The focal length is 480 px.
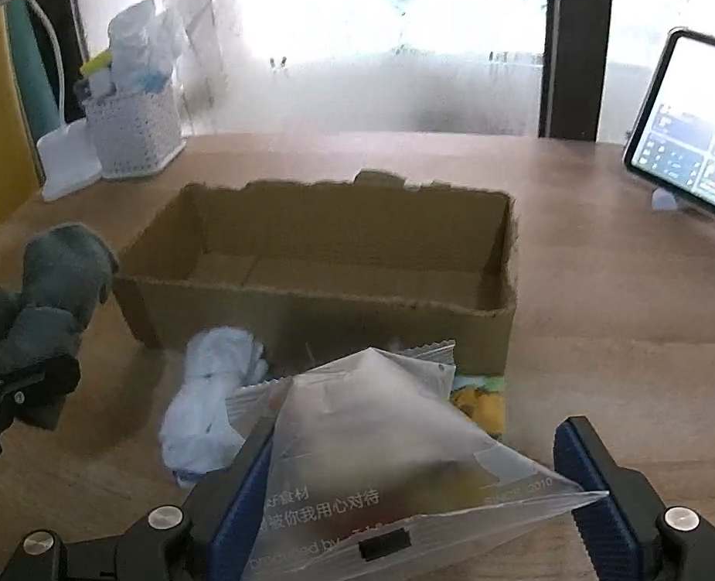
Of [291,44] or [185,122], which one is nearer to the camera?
[291,44]

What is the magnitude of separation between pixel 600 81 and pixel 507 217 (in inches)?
13.67

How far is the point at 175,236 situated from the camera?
0.36 m

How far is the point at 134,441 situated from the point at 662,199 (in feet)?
1.61

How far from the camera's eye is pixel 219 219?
382 mm

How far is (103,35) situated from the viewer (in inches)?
25.29

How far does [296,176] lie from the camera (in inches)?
20.18

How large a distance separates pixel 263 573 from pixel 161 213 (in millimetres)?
314

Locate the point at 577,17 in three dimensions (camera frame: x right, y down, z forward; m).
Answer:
(0.249, -0.328, 0.453)

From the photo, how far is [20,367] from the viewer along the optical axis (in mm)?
168

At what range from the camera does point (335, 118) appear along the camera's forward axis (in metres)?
0.67

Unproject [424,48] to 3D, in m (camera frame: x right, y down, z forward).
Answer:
(0.081, -0.322, 0.572)

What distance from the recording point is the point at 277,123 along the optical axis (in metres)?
0.69

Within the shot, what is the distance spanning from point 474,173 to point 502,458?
0.43 m

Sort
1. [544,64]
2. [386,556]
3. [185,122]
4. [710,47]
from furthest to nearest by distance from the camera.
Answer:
1. [185,122]
2. [544,64]
3. [710,47]
4. [386,556]

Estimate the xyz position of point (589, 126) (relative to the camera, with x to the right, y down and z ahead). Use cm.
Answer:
(29.5, -21.6, 54.0)

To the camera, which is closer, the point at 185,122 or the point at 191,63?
the point at 191,63

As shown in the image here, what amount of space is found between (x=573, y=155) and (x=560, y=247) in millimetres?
198

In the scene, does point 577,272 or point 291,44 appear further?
point 291,44

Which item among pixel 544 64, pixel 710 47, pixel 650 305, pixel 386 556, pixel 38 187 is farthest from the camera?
pixel 38 187

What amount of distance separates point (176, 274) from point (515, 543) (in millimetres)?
308

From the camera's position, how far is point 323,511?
0.09 meters

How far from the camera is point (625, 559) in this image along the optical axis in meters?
0.06
